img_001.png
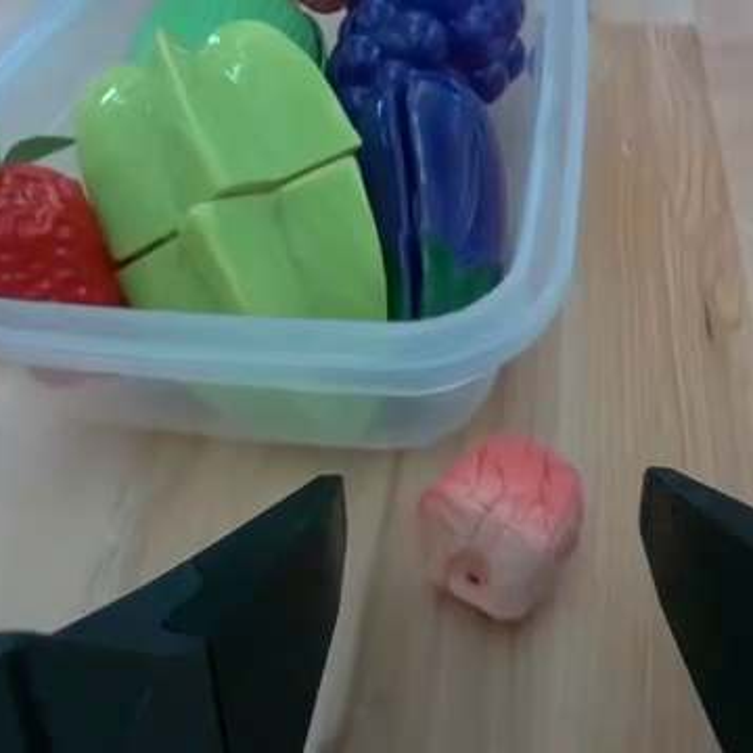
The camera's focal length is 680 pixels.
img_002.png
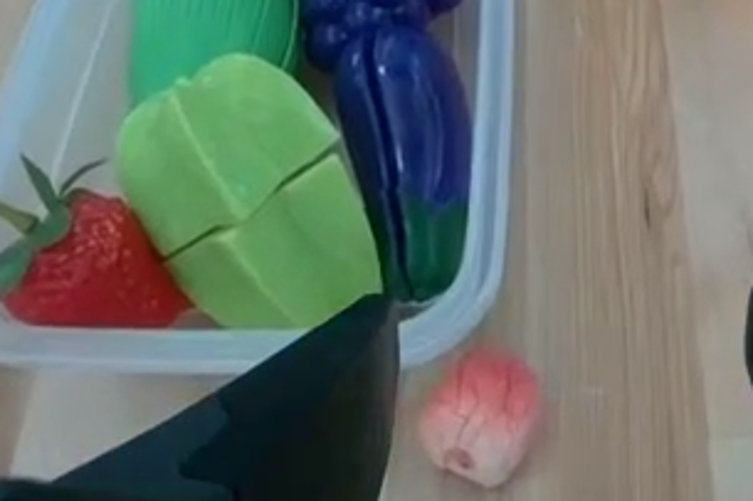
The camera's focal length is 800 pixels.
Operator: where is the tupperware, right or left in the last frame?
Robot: left
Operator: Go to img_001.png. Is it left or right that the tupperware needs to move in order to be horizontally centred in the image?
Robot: right
